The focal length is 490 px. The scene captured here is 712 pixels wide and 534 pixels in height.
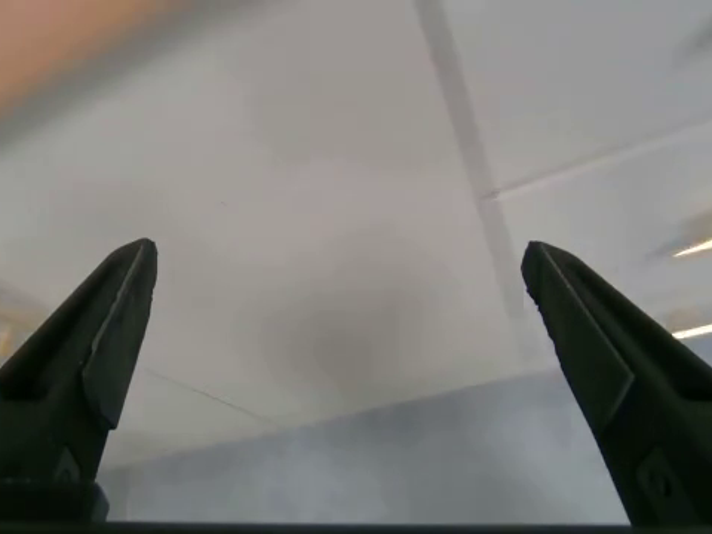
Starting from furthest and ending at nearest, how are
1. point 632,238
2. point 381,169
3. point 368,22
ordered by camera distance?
point 632,238 → point 381,169 → point 368,22

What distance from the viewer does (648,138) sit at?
315 millimetres

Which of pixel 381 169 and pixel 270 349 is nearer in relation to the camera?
pixel 381 169

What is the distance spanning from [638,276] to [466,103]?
0.295 m

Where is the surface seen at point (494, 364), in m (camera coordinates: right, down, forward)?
(0.168, 0.120, 0.617)

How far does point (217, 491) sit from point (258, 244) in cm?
75.4

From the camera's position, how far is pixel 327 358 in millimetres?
529

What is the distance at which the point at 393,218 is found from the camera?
13.49 inches

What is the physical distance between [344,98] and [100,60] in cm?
11.8

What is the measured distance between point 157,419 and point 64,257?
16.34 inches

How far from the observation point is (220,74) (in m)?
0.225

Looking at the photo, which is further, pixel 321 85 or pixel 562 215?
pixel 562 215

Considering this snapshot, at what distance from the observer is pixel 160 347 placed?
1.507 ft

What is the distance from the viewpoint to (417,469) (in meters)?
0.812

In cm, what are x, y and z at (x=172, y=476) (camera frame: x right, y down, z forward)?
(-37.6, 43.0, 95.8)

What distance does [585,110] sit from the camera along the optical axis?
288mm

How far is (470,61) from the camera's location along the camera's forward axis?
0.246m

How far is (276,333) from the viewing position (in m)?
0.462

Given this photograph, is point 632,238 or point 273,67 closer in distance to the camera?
point 273,67

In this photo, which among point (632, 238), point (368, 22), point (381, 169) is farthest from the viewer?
point (632, 238)

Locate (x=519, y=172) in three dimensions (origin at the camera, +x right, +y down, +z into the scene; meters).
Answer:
(0.104, -0.061, 0.323)

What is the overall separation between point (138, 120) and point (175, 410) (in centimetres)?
49.7

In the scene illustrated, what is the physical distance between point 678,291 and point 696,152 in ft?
0.705
